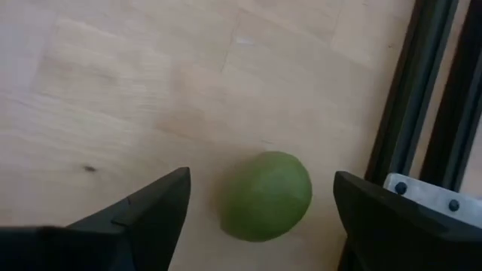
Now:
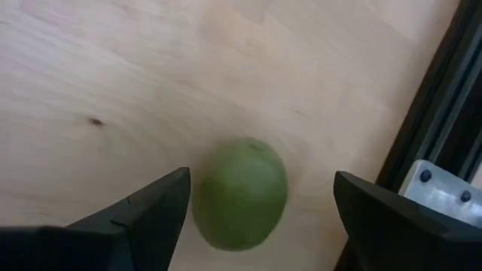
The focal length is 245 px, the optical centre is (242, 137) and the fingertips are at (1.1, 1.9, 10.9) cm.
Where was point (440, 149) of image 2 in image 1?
[415, 160]
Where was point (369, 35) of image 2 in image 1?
[325, 66]
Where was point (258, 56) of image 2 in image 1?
[225, 98]
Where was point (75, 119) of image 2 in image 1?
[71, 168]
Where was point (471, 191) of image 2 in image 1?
[459, 200]
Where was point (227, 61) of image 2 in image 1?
[198, 106]
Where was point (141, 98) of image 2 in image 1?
[128, 146]
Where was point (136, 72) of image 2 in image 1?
[122, 125]
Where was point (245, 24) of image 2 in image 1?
[210, 74]
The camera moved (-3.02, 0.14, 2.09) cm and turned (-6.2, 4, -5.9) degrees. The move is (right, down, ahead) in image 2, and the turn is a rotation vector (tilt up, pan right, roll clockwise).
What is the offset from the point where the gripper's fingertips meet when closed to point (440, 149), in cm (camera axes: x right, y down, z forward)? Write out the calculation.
Match in image 1: (415, 160)
Lens distortion: small
Without the rotation = (415, 160) rotated by (6.2, -4, 5.9) degrees = (388, 149)
Disparity in x = 388 - 440 = -52 px
Pixels from centre = 388 - 242 = 146 px
Depth = (focal length * move right - pixels from centre * move ahead) / disparity = (245 * (-3.02) - 146 * 2.09) / (-52) = (-739.9 - 305.14) / (-52) = -1045.04 / (-52) = 20.1 cm
Right of the camera ≈ 16.5 cm
Down from the camera ≈ 1.0 cm
Offset = (right, down, depth) - fingertips = (16.5, 1.0, 20.1) - (1.1, 1.9, 10.9) = (15.4, -0.9, 9.2) cm
Is that point where the fingertips would close? no
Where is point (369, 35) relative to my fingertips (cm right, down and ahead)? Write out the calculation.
Match in image 1: (325, 66)
Lens distortion: small
Without the rotation = (325, 66) rotated by (6.2, -4, 5.9) degrees = (317, 47)
Disparity in x = 317 - 369 = -52 px
Pixels from centre = 317 - 242 = 75 px
Depth = (focal length * move right - pixels from centre * move ahead) / disparity = (245 * (-3.02) - 75 * 2.09) / (-52) = (-739.9 - 156.75) / (-52) = -896.65 / (-52) = 17.2 cm
Right of the camera = (x - centre x) * depth / focal length = (369 - 242) * 17.2 / 245 = 8.9 cm
Down from the camera = (y - centre y) * depth / focal length = (35 - 137) * 17.2 / 245 = -7.2 cm
Offset = (right, down, depth) - fingertips = (8.9, -7.2, 17.2) - (1.1, 1.9, 10.9) = (7.8, -9.1, 6.3) cm
Is that point where the fingertips would close? no
